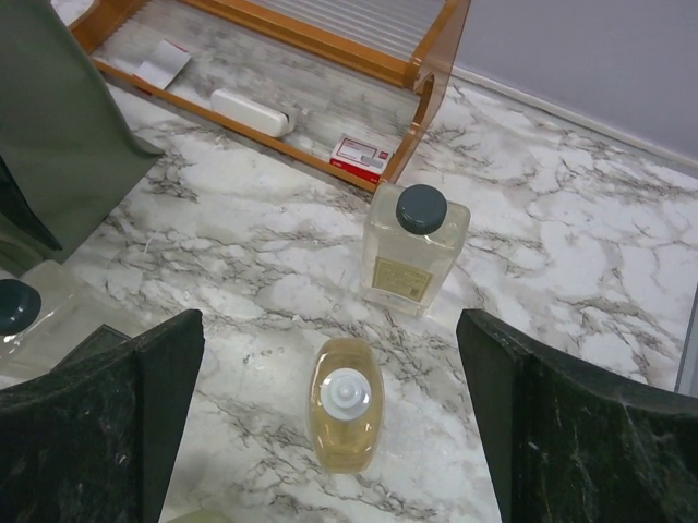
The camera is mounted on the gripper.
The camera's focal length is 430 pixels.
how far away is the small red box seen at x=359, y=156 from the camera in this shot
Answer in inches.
Roughly 20.2 in.
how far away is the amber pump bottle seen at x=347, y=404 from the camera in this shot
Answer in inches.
Roughly 9.7 in.
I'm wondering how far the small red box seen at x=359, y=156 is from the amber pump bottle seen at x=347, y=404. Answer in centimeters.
Roughly 33.9 cm.
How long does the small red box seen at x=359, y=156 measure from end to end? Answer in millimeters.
Approximately 66 mm.
